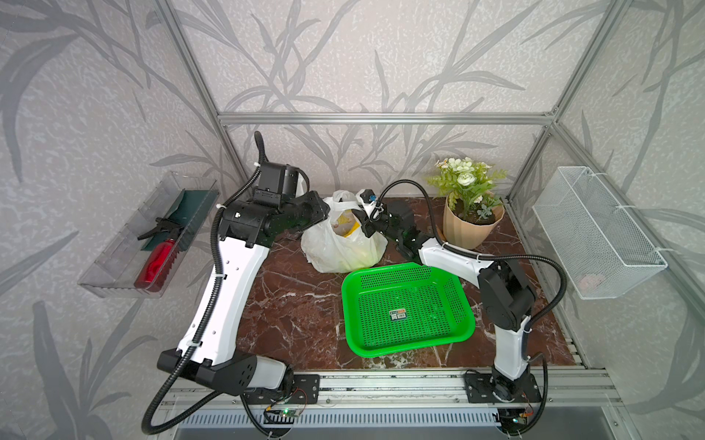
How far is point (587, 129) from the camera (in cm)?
84.5
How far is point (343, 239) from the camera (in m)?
0.845
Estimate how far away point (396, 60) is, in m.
0.837
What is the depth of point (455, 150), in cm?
108.9
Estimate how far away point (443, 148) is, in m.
1.085
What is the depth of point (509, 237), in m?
1.094
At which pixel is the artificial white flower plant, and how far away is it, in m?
(466, 183), 0.857 m
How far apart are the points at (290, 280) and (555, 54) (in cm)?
112.5
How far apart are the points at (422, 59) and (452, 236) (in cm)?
59.8
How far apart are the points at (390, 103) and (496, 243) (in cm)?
67.4
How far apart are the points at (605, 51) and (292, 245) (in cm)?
118.1
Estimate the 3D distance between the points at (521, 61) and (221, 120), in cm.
101.3
